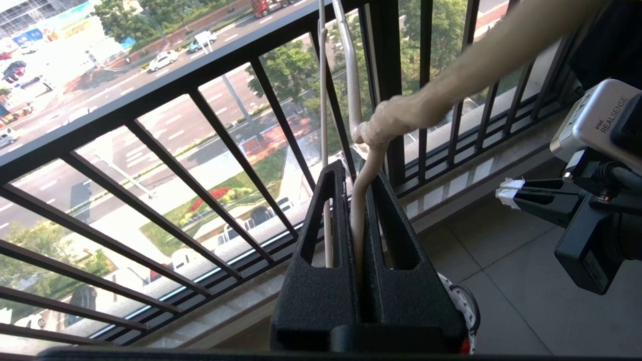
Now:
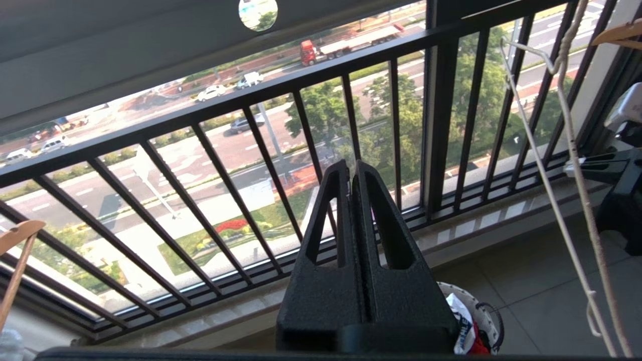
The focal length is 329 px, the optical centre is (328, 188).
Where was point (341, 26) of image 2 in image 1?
out of view
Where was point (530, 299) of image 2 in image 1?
[505, 259]
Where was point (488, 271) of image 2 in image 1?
[460, 235]
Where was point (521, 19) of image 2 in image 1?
out of view
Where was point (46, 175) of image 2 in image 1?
out of view
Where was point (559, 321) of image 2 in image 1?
[534, 277]
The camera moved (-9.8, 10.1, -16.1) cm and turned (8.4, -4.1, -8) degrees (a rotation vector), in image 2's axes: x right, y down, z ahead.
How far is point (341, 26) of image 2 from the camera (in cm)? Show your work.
Match in image 1: out of view, so can't triangulate
Estimated depth ≈ 73.0 cm
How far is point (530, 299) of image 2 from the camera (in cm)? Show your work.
Match in image 1: (505, 259)
Lens distortion: small
With the camera's turn undone = (505, 259) rotated by (-8.4, 4.1, 8) degrees = (530, 344)
Disparity in y = 344 - 299 = 45 px
Pixels from centre = 344 - 188 = 156 px
Depth = (focal length · move down - pixels from centre · move ahead) / disparity = (329 · 10.1 - 156 · (-16.1)) / 45 = (3322.9 - (-2511.6)) / 45 = 5834.5 / 45 = 129.7 cm
